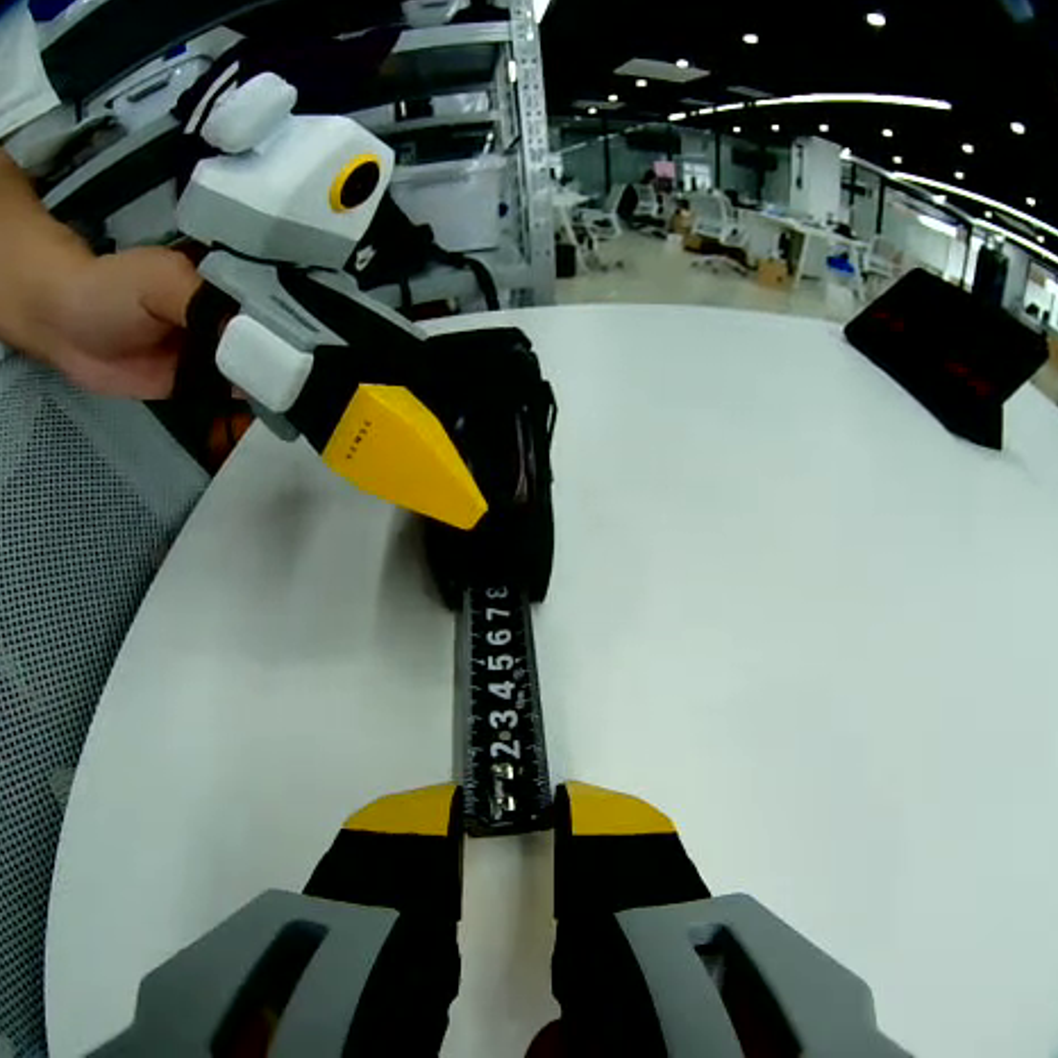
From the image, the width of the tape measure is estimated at 0.8 in.
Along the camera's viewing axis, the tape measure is 4.5 in out.
